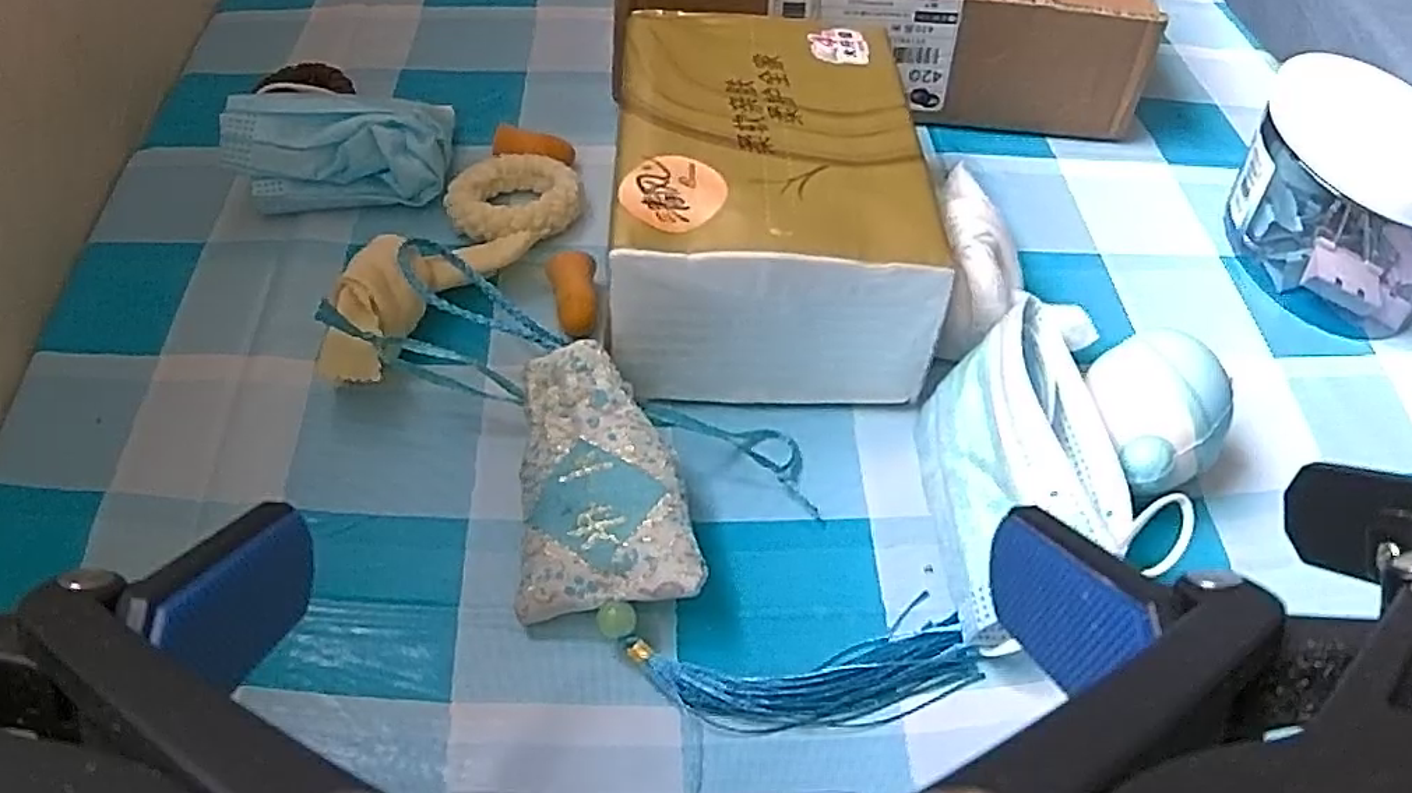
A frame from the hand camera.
A string stretched from the cardboard box at (971, 32) to the blue mask at (312, 152) would measure 25.6 cm.
Edge to edge, the blue mask at (312, 152) spans 4.2 cm.
Of the cardboard box at (971, 32) and the white-blue face mask at (1010, 429), nearest the camera position is the white-blue face mask.
The photo places the blue mask at (312, 152) at a depth of 35.8 cm.
